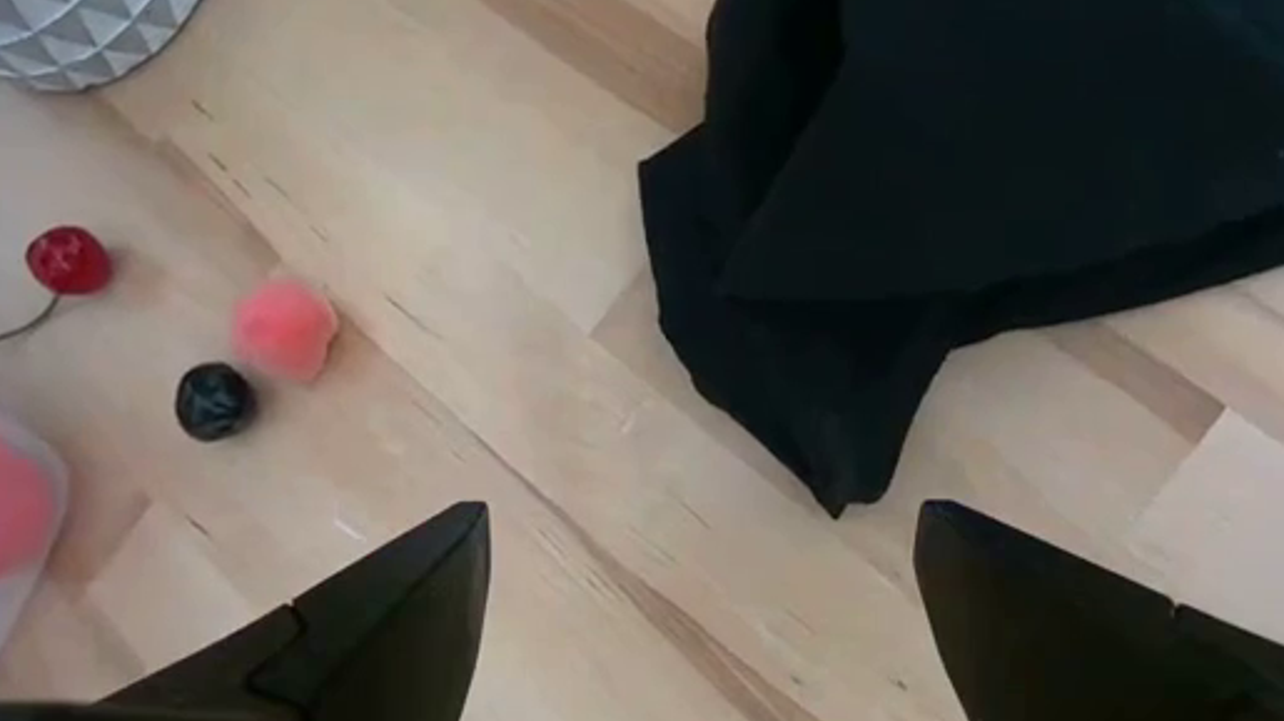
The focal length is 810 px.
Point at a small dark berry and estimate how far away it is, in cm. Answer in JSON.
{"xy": [213, 402], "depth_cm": 25.8}
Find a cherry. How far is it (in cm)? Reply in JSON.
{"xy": [63, 258], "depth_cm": 27.5}
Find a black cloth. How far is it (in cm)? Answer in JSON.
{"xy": [1045, 168], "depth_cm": 17.0}
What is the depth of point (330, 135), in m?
0.281
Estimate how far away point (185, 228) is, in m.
0.288
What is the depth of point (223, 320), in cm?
28.1
